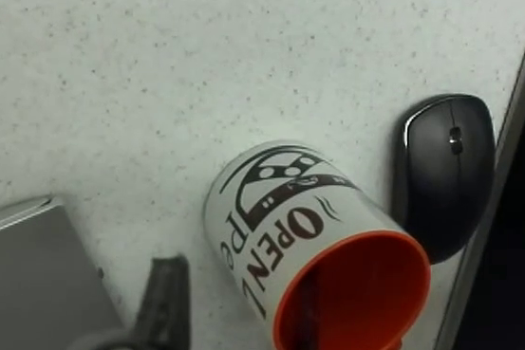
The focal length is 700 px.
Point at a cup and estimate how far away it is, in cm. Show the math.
Position in the image: (298, 228)
Opposite edges: (244, 299), (384, 213)
Size in the image = √((384 − 244)² + (299 − 213)²) = 164 px
Real size ≈ 7.7 cm
Depth = focal length × real size ÷ size in the image = 700 × 7.7 ÷ 164 = 32.9 cm
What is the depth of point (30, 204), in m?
0.335
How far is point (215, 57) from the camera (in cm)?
34.1
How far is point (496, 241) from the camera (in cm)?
48.1
